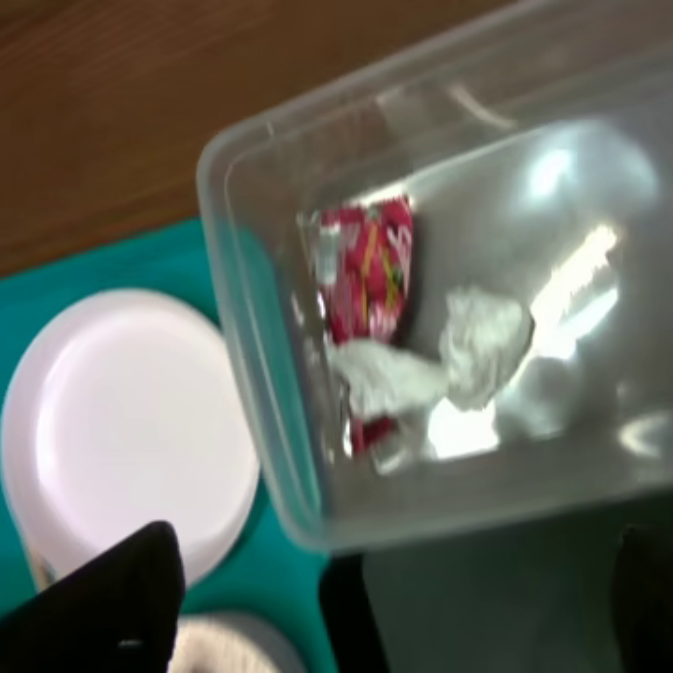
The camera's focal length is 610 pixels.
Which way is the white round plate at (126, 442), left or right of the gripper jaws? left
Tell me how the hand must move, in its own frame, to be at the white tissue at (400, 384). right 0.3 centimetres, down 7.2 centimetres, forward 18.4 centimetres
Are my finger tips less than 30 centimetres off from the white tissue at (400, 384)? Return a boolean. true
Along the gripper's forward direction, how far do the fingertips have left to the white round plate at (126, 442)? 24.6 centimetres
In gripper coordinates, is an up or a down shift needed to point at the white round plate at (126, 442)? down
